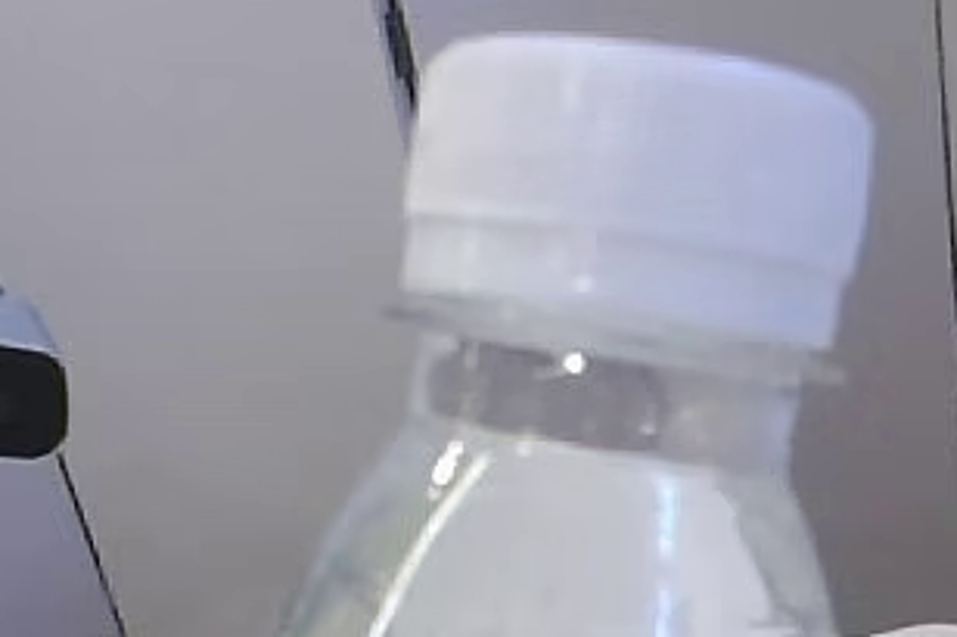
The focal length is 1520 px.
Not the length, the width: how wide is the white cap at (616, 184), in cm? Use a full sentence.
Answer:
Edge to edge, the white cap at (616, 184) spans 1.7 cm.
